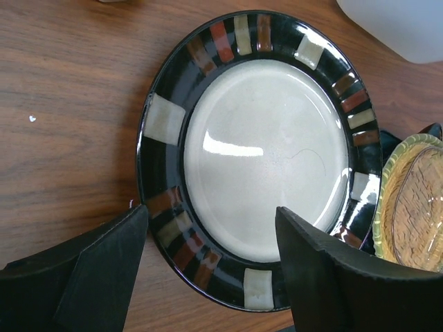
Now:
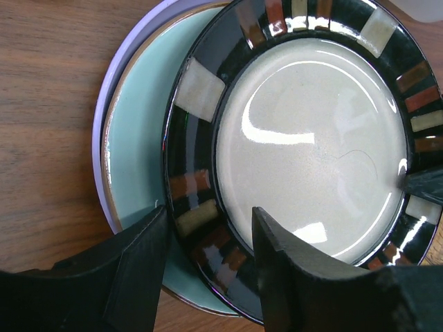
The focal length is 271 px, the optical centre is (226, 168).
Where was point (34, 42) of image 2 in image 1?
[108, 62]
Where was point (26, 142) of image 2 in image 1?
[93, 134]
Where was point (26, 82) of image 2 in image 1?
[99, 90]
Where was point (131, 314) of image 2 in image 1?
on the gripper
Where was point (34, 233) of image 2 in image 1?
[90, 203]
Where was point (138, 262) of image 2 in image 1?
on the gripper
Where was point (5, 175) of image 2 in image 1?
[76, 156]
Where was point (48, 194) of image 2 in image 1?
[103, 174]
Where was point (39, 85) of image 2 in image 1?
[107, 93]
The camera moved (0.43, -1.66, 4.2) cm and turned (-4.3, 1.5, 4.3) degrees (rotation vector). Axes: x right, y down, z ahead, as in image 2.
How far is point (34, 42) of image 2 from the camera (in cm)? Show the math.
Match in image 1: (108, 62)
Lens distortion: small
Corrected for the turn = (108, 62) rotated by (4.3, -1.5, -4.3) degrees = (87, 46)
Parallax in x = 87 - 34 = 53 px
Pixels from centre = 87 - 226 = -139 px
Depth = (focal length × move right - pixels from centre × move ahead) / parallax = (271 × 0.43 - (-139) × 4.2) / 53 = (116.53 - (-583.8)) / 53 = 700.33 / 53 = 13.2 cm
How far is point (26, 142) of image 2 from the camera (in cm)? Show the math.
Match in image 1: (93, 134)
Lens distortion: small
Corrected for the turn = (93, 134) rotated by (4.3, -1.5, -4.3) degrees = (80, 123)
Parallax in x = 80 - 26 = 54 px
Pixels from centre = 80 - 226 = -146 px
Depth = (focal length × move right - pixels from centre × move ahead) / parallax = (271 × 0.43 - (-146) × 4.2) / 54 = (116.53 - (-613.2)) / 54 = 729.73 / 54 = 13.5 cm
